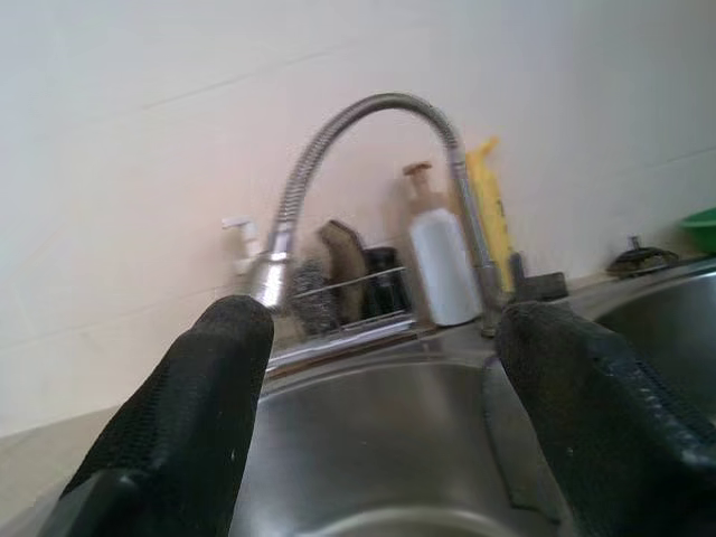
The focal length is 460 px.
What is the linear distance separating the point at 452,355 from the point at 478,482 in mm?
119

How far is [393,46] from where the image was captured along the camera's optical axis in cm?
55.0

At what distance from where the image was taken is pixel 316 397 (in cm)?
47.8

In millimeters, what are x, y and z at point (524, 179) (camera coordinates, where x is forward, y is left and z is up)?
(559, -199, 106)

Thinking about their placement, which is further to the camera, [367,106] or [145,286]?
[145,286]

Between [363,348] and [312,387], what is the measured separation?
0.07 metres

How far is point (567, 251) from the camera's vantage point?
1.871 feet

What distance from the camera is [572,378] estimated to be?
7.5 centimetres

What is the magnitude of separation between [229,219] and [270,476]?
27.6 centimetres

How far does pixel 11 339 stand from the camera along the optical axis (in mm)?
581

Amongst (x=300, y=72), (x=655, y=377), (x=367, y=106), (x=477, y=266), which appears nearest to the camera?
(x=655, y=377)

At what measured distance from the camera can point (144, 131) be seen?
22.10 inches

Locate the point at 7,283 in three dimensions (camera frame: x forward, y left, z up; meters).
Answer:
(0.575, 0.449, -0.023)

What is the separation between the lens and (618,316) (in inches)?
17.95

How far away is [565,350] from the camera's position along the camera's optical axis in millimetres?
78

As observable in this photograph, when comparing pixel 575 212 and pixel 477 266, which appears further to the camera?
pixel 575 212

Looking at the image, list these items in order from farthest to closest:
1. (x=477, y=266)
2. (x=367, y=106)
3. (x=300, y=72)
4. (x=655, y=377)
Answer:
(x=300, y=72) → (x=477, y=266) → (x=367, y=106) → (x=655, y=377)

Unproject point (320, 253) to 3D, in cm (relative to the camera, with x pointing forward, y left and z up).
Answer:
(56.1, 5.1, 1.6)

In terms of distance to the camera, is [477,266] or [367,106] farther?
[477,266]

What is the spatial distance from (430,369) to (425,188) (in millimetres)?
202

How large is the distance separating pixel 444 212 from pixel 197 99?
0.33 metres

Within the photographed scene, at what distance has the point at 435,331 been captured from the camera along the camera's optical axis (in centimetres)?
51.8

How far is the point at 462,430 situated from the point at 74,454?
38.9 centimetres
